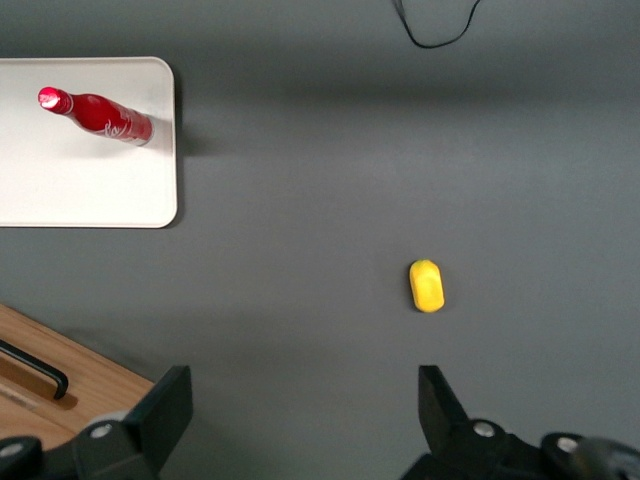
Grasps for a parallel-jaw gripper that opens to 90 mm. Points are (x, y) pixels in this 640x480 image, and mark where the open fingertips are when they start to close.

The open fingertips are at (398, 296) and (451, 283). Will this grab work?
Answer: Yes

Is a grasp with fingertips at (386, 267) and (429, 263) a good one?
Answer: No

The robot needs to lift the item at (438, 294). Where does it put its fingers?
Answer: [[404, 288], [443, 280]]

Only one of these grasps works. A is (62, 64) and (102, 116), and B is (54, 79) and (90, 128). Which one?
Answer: B

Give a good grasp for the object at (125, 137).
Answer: [[62, 130], [83, 84]]

